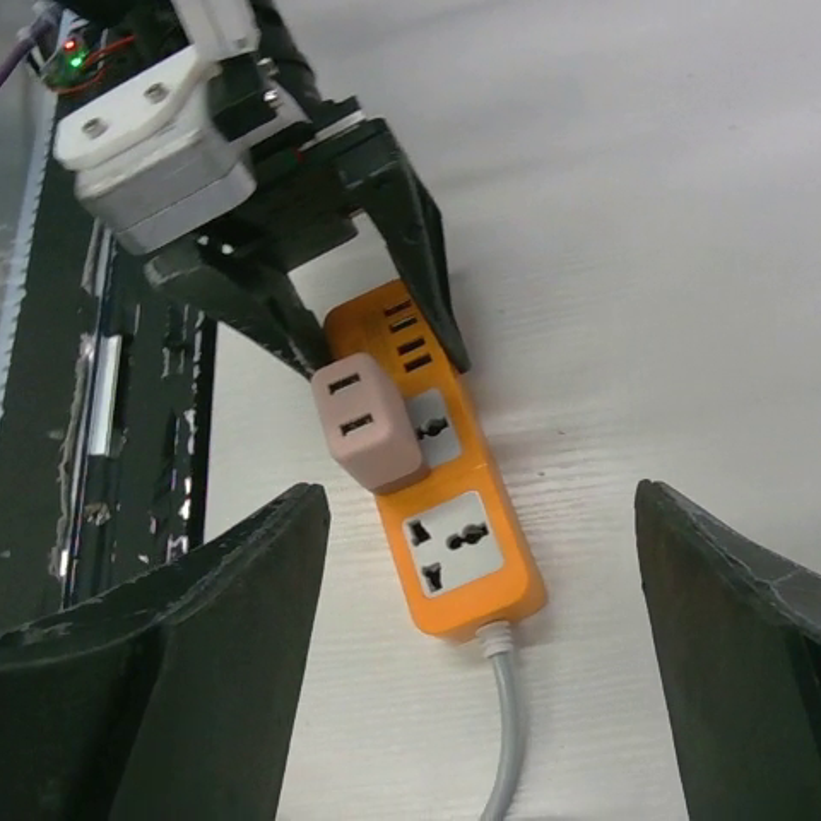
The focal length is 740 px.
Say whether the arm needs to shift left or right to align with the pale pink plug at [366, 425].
left
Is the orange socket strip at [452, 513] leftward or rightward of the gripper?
left
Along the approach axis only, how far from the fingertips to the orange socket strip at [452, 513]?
7.3 centimeters
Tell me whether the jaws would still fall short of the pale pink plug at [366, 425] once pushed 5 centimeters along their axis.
yes
